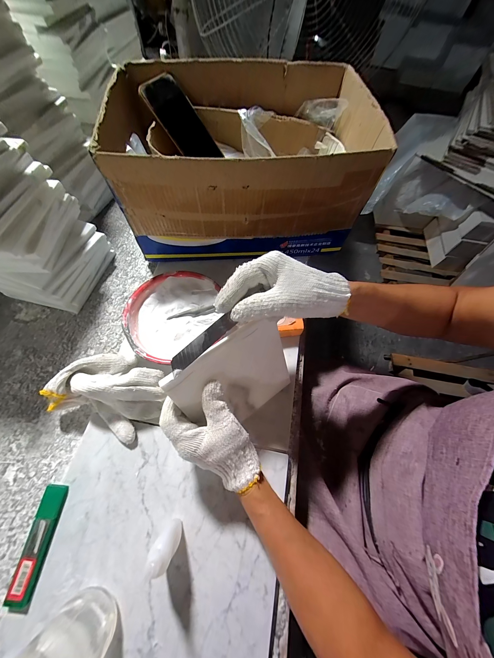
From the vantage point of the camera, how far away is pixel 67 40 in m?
0.399

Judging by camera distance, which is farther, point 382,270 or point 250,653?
point 382,270

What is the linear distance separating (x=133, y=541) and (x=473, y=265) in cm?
160.4

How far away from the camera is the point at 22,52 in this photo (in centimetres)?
35.6

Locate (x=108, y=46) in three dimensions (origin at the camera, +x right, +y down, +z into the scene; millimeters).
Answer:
(-318, -647, 520)

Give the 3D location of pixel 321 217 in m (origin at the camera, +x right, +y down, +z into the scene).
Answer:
(0.128, -0.192, 0.390)

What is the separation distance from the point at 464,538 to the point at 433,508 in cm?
7.6

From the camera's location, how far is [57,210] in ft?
1.226

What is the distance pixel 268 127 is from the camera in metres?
0.476

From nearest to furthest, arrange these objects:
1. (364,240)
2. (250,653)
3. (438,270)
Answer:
1. (250,653)
2. (438,270)
3. (364,240)

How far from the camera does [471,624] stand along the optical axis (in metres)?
0.143

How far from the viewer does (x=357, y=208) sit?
1.256ft

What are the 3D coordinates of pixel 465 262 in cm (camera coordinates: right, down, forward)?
(110.3, -33.5, 114.4)

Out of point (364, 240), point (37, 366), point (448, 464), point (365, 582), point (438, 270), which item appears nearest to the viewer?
point (448, 464)

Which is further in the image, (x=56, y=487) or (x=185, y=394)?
(x=56, y=487)

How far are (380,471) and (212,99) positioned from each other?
28.80 inches

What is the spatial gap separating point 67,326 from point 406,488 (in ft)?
1.912

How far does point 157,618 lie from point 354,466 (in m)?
0.309

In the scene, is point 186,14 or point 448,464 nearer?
point 448,464

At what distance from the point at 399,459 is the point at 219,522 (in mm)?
254

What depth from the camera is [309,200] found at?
14.04 inches

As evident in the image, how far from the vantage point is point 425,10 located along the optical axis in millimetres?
739

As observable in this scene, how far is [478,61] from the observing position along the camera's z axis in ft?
4.652
